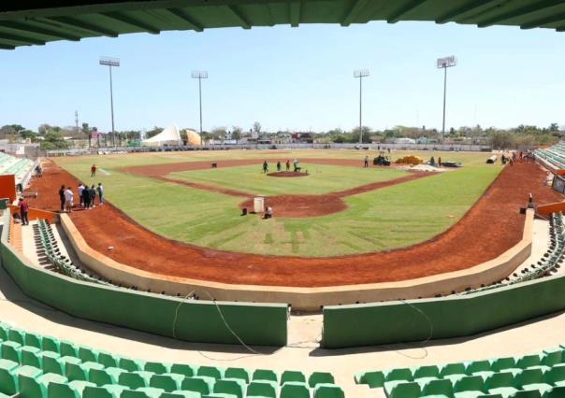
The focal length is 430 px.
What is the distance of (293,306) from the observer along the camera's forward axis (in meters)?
13.7

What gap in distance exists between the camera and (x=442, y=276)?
15.2 meters

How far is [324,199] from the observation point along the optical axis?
31.5 m

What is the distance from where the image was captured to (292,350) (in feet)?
36.3

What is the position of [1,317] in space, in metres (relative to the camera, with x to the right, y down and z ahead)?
(-8.51, 3.58, 13.04)

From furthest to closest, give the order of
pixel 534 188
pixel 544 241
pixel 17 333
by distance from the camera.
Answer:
pixel 534 188
pixel 544 241
pixel 17 333

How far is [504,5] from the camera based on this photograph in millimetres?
5703

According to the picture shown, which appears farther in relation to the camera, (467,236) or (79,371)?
(467,236)

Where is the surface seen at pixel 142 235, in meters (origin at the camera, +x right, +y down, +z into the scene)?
(-7.17, 1.89, 22.08)

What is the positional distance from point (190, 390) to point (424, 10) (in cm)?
678

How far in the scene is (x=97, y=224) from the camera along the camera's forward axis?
79.9ft

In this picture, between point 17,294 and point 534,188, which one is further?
point 534,188

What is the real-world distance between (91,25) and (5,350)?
6.25 m

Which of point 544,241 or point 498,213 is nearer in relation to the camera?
point 544,241

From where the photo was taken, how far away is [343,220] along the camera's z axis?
24781 millimetres

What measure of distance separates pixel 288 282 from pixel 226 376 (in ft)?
26.0

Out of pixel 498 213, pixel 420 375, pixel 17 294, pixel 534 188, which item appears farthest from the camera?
pixel 534 188

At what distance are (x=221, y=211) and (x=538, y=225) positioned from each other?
18492 mm

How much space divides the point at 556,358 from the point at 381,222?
1638 centimetres

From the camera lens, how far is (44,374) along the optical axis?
749 centimetres

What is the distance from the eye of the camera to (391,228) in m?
23.0

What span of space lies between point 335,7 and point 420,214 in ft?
72.5

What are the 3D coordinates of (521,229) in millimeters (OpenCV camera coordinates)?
(12489, 1589, 22516)
